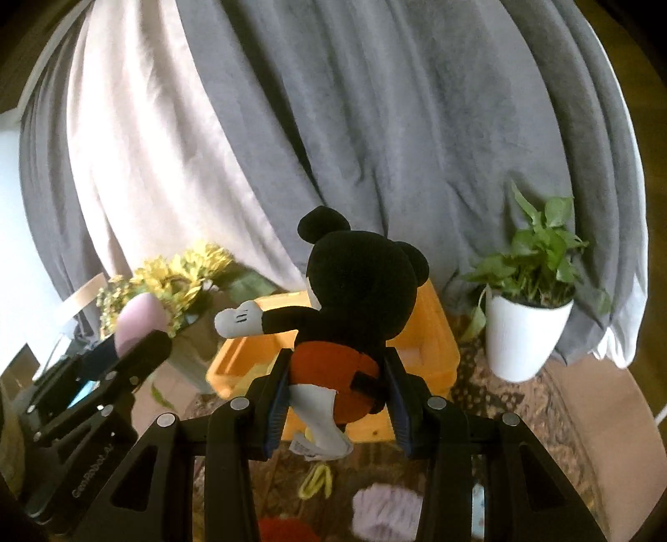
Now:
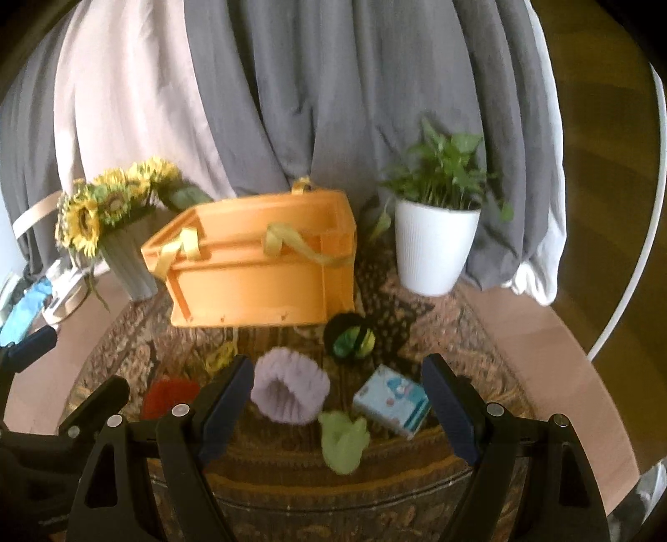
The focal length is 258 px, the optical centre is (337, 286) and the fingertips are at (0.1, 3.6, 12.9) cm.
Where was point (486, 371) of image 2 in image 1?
[568, 464]
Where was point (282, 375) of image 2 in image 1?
[388, 522]
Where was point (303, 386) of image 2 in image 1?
[406, 523]
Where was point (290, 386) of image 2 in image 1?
[395, 529]
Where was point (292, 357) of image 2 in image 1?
[395, 496]
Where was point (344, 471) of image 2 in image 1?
out of view
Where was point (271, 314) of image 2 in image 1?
[362, 431]
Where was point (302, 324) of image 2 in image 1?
[395, 439]
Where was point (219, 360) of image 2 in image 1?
[312, 483]
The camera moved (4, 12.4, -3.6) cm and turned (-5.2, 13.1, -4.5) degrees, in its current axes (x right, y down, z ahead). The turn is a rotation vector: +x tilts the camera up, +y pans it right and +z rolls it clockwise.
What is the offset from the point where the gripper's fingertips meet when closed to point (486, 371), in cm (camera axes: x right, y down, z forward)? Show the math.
Match in image 1: (568, 464)
Lens distortion: too large to triangulate
Estimated depth: about 28.0 cm
Right of the camera: about 19.3 cm
Down from the camera: about 11.0 cm
From the fingertips = (right, down, depth) - fingertips = (19.3, 11.0, 28.0) - (0.1, 3.6, 12.9) = (19.2, 7.4, 15.1) cm
Is that point where the fingertips would close? no
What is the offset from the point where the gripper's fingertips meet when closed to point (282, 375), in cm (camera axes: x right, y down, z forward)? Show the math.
Match in image 1: (388, 522)
Lens distortion: too large to triangulate
Estimated depth: about 21.7 cm
Right of the camera: about -4.9 cm
Down from the camera: about 8.0 cm
From the fingertips = (right, down, depth) - fingertips = (-4.9, 8.0, 21.7) - (0.1, 3.6, 12.9) = (-5.0, 4.4, 8.8) cm
Is that point where the fingertips would close? no
